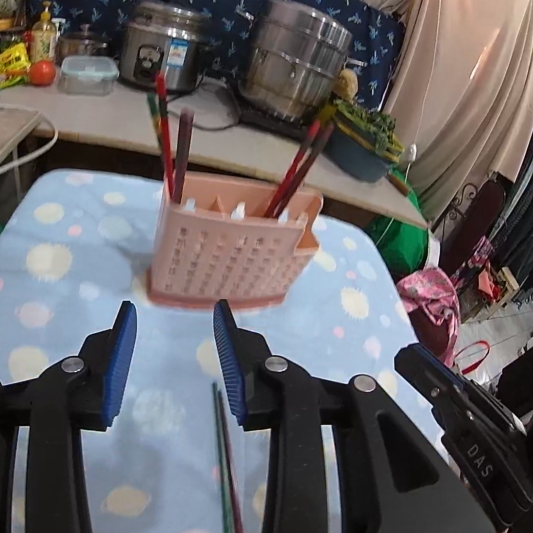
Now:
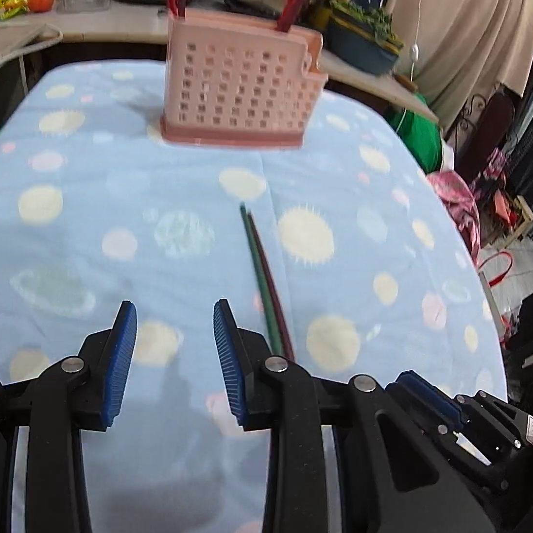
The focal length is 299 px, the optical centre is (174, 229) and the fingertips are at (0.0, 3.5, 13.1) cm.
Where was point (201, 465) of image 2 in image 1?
out of view
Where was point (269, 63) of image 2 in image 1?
[261, 247]
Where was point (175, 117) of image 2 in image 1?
[161, 286]
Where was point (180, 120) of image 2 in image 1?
[165, 289]
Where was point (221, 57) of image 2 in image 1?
[212, 243]
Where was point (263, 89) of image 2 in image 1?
[251, 267]
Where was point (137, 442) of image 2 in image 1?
out of view
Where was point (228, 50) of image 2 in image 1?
[221, 237]
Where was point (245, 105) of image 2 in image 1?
[231, 280]
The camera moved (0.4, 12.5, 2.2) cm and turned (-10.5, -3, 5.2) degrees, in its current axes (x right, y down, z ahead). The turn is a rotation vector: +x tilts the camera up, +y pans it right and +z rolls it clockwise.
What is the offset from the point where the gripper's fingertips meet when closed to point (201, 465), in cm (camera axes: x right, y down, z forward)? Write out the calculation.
In image 1: out of view, so can't triangulate
Depth by eye ≈ 15.0 cm
Right of the camera ≈ 1.8 cm
Down from the camera ≈ 15.4 cm
Offset = (right, down, depth) - fingertips = (1.8, 15.4, 15.0) - (0.0, 3.5, 13.1) = (1.8, 11.9, 1.9) cm
Is that point where the fingertips would close? no
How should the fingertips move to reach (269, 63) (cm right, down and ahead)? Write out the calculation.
In image 1: (261, 247)
Lens distortion: too large to triangulate
Depth by eye ≈ 25.9 cm
Right of the camera ≈ 9.7 cm
Down from the camera ≈ -16.9 cm
Offset = (right, down, depth) - fingertips = (9.7, -16.9, 25.9) - (0.0, 3.5, 13.1) = (9.7, -20.4, 12.8) cm
Is that point where the fingertips would close? no
